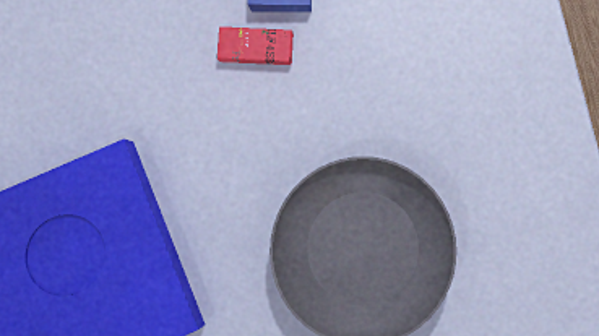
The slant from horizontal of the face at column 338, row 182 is 40°.
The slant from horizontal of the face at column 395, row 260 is 0°.
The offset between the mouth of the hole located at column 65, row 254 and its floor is 0.3 centimetres.
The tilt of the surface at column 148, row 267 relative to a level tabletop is 0°.
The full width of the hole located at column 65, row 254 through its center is 5.1 centimetres.
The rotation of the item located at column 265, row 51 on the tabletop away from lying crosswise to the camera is 3°.
